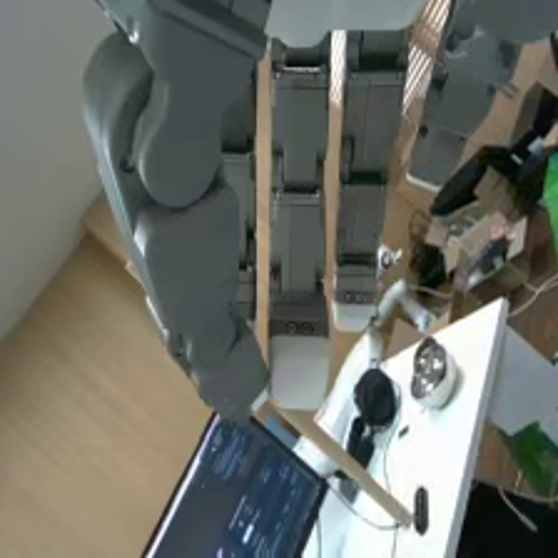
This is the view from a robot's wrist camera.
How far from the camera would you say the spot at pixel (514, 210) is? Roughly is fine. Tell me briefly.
I'd say 2.1 meters.
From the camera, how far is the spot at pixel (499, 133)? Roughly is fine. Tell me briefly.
Its depth is about 2.4 meters.
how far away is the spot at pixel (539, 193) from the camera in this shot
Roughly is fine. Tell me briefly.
2.0 meters from the camera.
